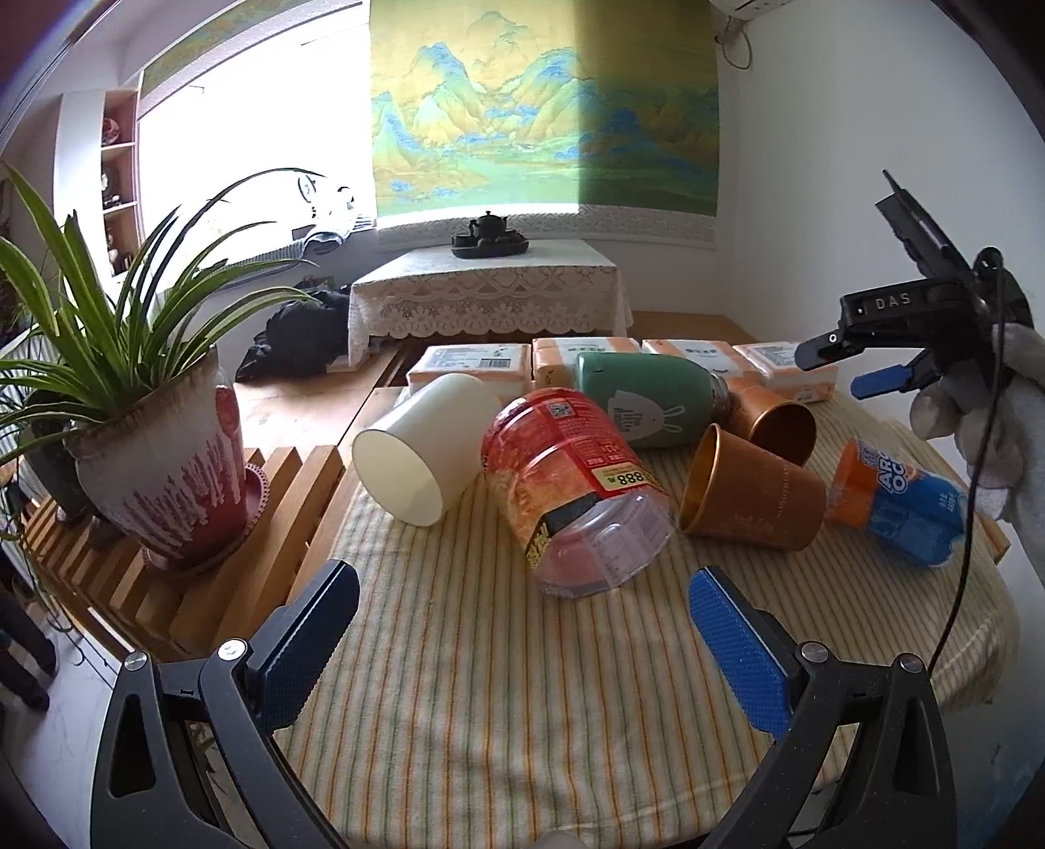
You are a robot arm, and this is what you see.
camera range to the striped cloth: 161 millimetres.
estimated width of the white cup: 68 millimetres.
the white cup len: 112 millimetres.
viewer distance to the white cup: 225 millimetres.
